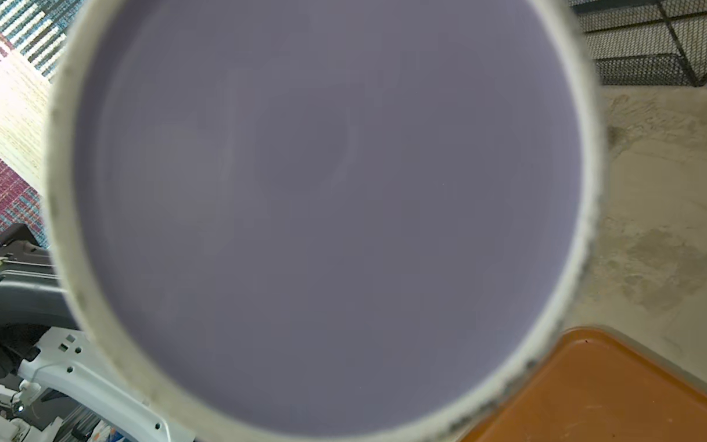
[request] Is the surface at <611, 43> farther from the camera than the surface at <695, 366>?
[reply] yep
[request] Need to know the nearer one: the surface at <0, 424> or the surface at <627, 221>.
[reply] surface at <627, 221>
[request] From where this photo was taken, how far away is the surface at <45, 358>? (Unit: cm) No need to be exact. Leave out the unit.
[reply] 40
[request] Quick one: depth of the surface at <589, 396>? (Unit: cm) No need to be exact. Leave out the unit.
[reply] 38
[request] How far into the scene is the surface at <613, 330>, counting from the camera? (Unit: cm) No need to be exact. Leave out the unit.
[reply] 41
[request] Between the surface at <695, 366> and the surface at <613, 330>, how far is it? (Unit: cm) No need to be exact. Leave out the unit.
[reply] 6
